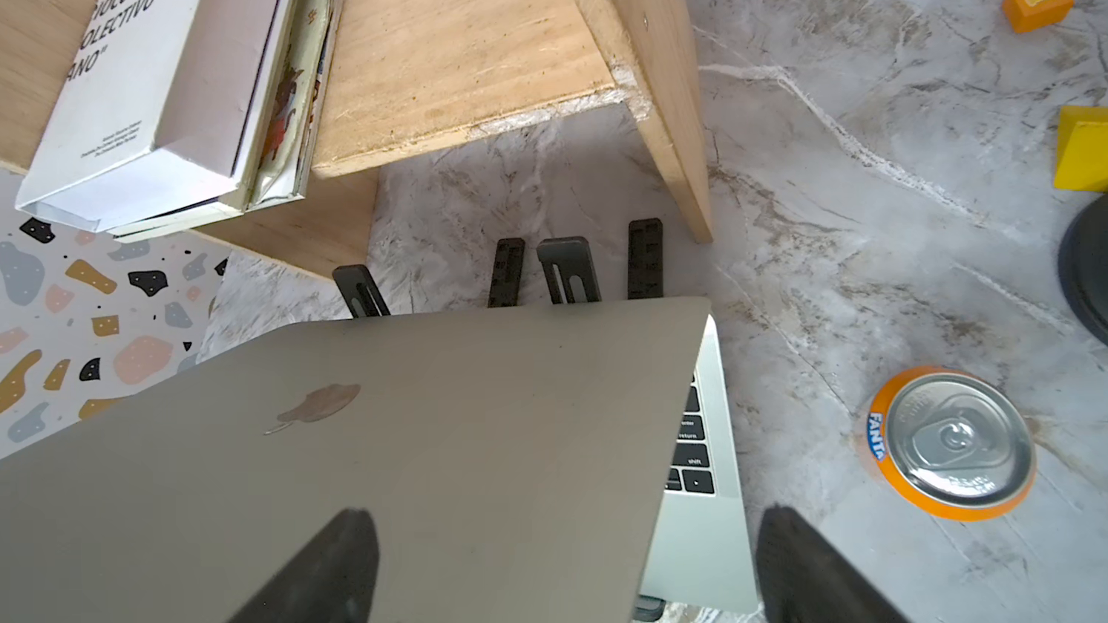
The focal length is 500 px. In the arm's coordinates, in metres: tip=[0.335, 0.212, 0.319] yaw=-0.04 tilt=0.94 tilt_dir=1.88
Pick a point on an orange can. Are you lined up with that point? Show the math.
Orange can: pixel (948, 435)
Where the gripper would land, going straight down: (634, 520)
Gap right in the picture ~ 0.099 m
Gap up in the picture ~ 0.027 m
Picture right, in the arm's axes = (cos(yaw), sin(yaw)) = (cos(-0.04), sin(-0.04)) = (0.999, -0.040)
Picture up, in the arm's axes = (-sin(yaw), cos(yaw)) = (0.040, 0.999)
Move = gap right * picture right + gap up * picture up = 0.099 * (0.999, -0.040) + 0.027 * (0.040, 0.999) = (0.100, 0.023) m
New position = tip + move = (0.335, 0.212) + (0.100, 0.023) = (0.435, 0.235) m
Length of the move = sqrt(0.100**2 + 0.023**2) = 0.103 m
Lined up (within 0.02 m)? 0.103 >= 0.02, so no
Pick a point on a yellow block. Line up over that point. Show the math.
Yellow block: pixel (1097, 135)
Where the gripper would land, going straight down: (634, 520)
Gap right in the picture ~ 0.232 m
Gap up in the picture ~ 0.196 m
Picture right, in the arm's axes = (cos(yaw), sin(yaw)) = (cos(-0.04), sin(-0.04)) = (0.999, -0.040)
Picture up, in the arm's axes = (-sin(yaw), cos(yaw)) = (0.040, 0.999)
Move = gap right * picture right + gap up * picture up = 0.232 * (0.999, -0.040) + 0.196 * (0.040, 0.999) = (0.240, 0.187) m
New position = tip + move = (0.335, 0.212) + (0.240, 0.187) = (0.575, 0.399) m
Length of the move = sqrt(0.240**2 + 0.187**2) = 0.304 m
Already lined up (within 0.02 m)? 0.304 >= 0.02, so no
